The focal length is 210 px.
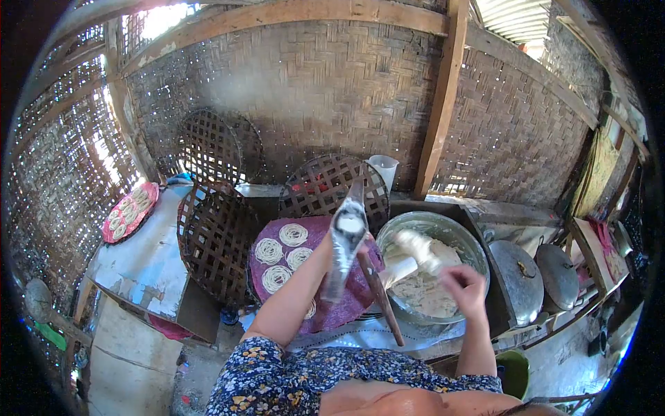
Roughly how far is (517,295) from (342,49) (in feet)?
3.517

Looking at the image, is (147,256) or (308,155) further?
(308,155)

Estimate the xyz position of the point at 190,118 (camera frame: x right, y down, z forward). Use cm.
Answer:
(-63.3, -40.3, 73.0)

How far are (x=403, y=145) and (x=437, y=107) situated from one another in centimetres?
21.6

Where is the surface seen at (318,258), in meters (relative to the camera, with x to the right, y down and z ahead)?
(-0.026, 0.091, 0.387)

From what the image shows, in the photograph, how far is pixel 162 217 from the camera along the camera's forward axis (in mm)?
597

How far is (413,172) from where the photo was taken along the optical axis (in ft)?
2.901

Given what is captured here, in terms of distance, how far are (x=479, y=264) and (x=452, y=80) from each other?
61.8 centimetres

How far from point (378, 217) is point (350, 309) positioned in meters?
0.419

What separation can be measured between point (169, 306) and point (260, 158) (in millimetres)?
683

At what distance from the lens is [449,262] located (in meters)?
0.653

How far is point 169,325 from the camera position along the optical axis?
477 millimetres

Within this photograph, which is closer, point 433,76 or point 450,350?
point 450,350

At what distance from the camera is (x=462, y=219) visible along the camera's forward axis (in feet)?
2.449

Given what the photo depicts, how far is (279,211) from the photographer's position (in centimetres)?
76.8

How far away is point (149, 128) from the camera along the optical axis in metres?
0.742

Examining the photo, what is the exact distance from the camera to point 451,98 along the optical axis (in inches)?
21.26

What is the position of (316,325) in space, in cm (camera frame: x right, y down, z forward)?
(-3.6, 26.3, 43.1)

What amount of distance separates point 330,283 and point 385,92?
2.109ft

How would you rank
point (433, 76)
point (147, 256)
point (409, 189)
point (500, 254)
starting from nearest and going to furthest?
point (147, 256)
point (433, 76)
point (500, 254)
point (409, 189)

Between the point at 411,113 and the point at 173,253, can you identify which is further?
the point at 411,113

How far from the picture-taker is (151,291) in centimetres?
39.3

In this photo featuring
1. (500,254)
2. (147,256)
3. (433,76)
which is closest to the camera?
(147,256)
